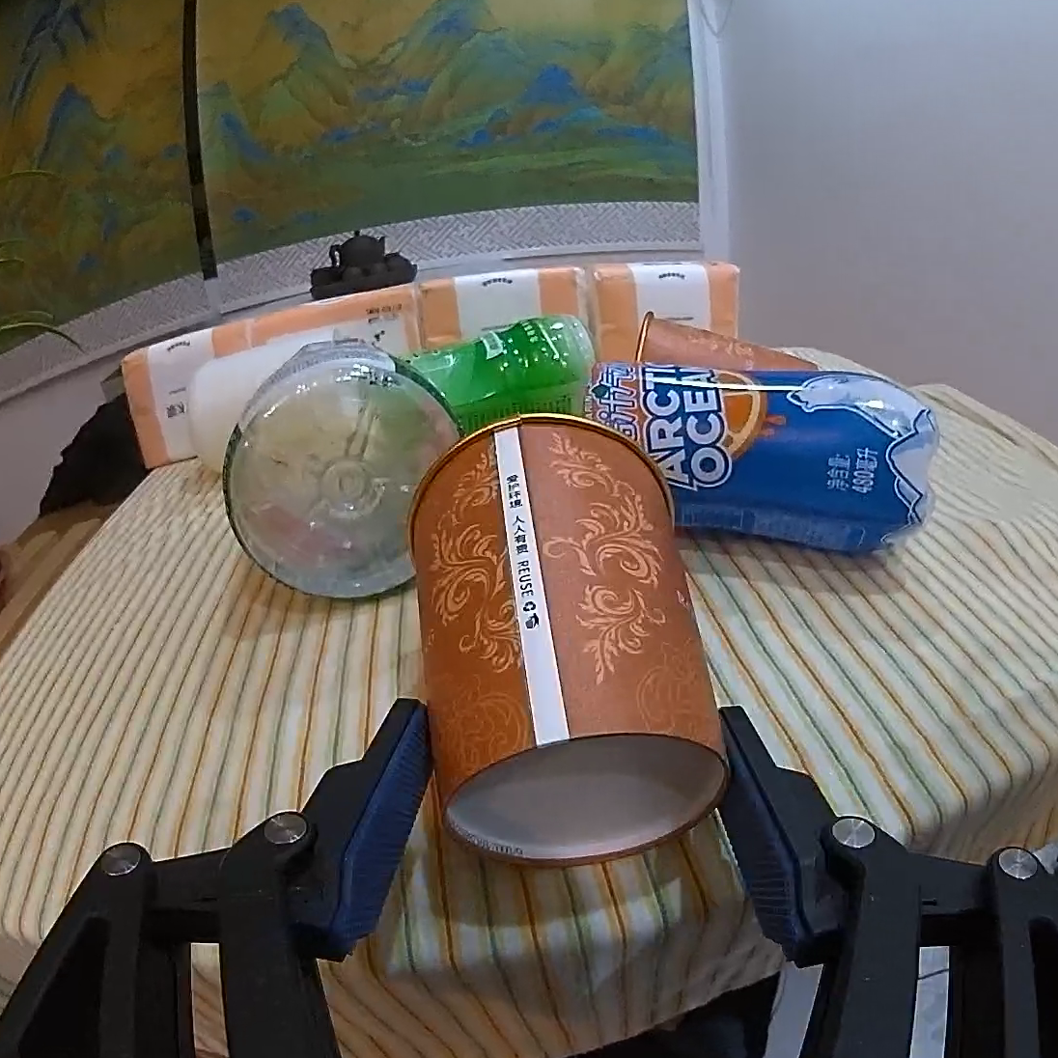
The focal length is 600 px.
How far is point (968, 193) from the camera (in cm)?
72.6
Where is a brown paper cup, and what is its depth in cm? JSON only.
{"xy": [574, 726], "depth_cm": 9.0}
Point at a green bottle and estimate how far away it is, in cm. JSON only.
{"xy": [531, 365], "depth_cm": 28.3}
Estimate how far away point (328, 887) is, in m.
0.07
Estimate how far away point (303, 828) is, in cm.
7.4
